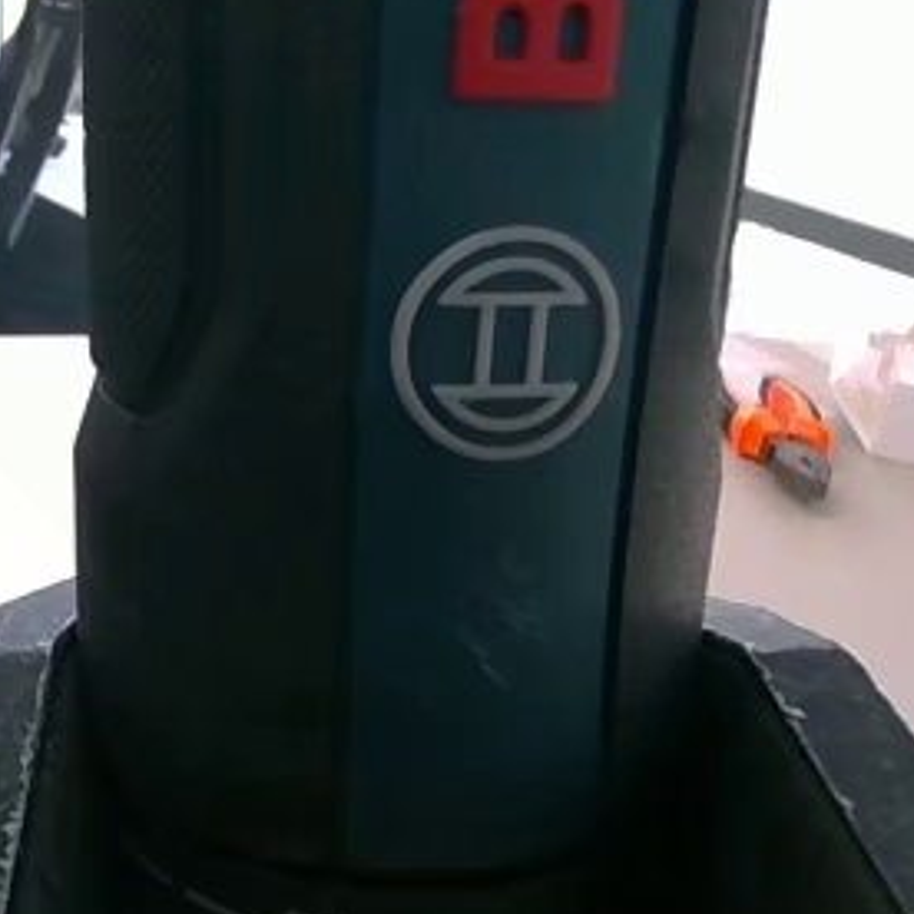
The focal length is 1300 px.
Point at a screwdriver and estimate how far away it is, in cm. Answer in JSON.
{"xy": [412, 352], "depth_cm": 6.2}
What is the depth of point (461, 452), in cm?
6.3
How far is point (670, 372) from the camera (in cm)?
6.6
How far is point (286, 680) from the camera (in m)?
0.068
